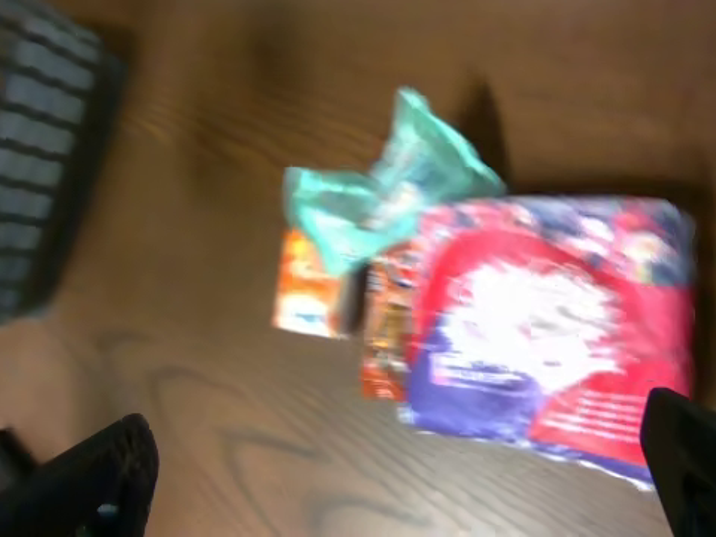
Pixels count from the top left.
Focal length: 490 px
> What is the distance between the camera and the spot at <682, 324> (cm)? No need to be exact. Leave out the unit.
19
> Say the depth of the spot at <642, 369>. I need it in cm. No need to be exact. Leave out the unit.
19
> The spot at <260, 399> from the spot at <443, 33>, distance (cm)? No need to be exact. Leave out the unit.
30
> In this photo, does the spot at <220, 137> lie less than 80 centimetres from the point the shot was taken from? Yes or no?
yes
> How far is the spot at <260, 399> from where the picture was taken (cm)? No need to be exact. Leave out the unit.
39
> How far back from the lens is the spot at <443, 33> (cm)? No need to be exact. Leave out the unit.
33
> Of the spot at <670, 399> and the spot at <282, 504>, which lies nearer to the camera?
spot at <670, 399>
